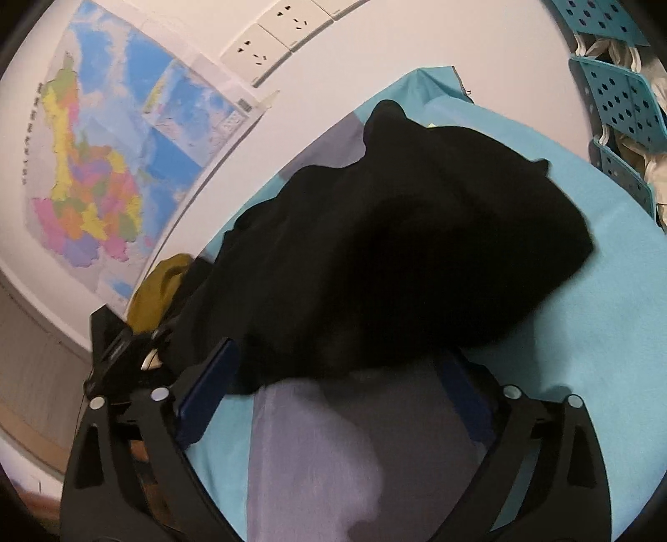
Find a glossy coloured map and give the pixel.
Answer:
(96, 166)

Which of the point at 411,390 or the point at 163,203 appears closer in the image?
the point at 411,390

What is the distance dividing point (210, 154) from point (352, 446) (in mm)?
430

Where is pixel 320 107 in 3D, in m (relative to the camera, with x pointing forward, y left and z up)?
(0.318, 0.020, 0.234)

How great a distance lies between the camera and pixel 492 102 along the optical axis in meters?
0.287

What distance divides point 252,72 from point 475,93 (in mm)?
334

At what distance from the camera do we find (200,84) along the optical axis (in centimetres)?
27.1

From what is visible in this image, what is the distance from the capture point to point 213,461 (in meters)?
0.162

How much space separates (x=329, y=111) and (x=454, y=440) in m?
0.390

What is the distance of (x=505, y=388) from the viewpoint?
0.220ft

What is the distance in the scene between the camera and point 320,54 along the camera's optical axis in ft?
0.853

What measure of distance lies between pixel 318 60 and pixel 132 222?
0.489 metres

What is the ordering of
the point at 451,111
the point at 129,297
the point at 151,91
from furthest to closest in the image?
the point at 129,297 > the point at 151,91 > the point at 451,111

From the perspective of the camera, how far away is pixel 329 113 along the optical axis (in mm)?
325

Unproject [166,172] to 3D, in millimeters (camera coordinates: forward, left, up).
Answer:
(368, 303, 176)

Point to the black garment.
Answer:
(387, 259)

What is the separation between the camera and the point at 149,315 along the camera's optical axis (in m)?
0.372

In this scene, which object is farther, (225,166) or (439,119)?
(225,166)

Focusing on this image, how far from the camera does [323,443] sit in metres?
0.115
